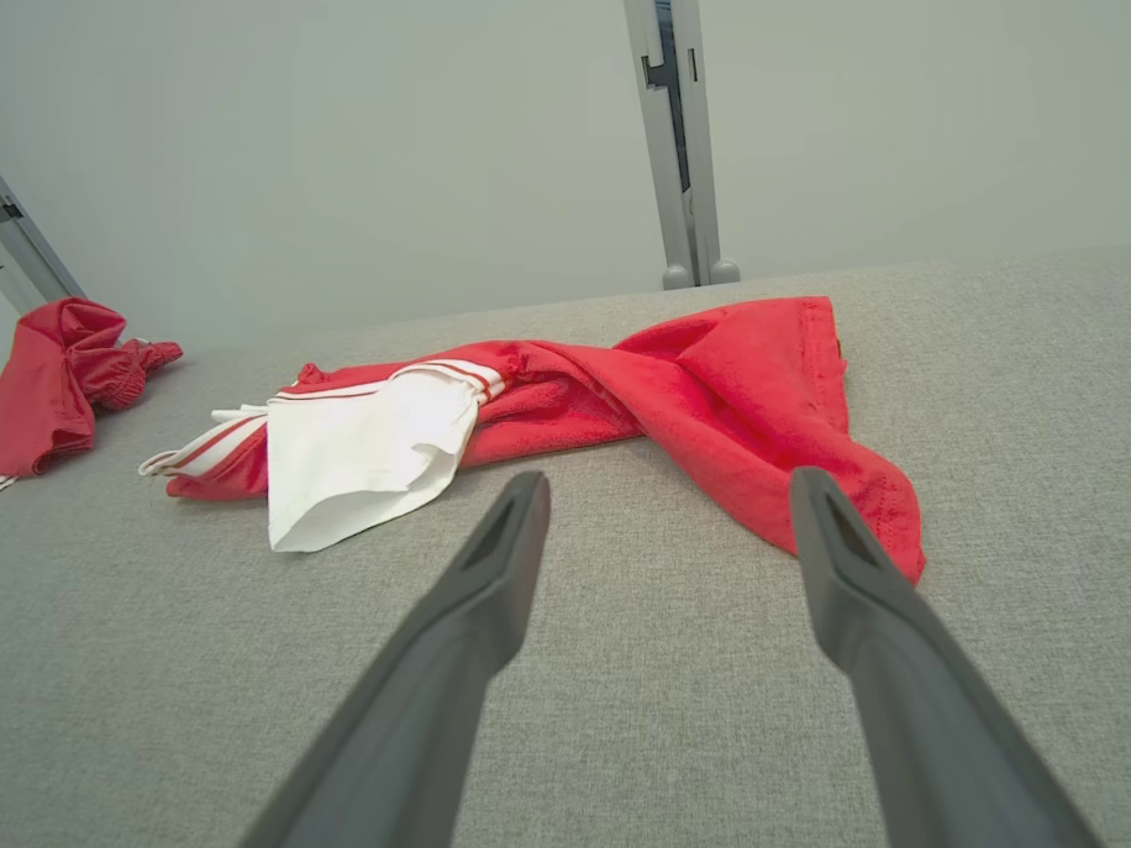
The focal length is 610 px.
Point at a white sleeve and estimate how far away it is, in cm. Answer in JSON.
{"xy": [364, 448], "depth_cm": 33.7}
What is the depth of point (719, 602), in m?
0.264
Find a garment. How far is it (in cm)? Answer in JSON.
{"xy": [68, 374], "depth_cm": 46.6}
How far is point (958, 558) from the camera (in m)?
0.262
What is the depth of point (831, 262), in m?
0.857
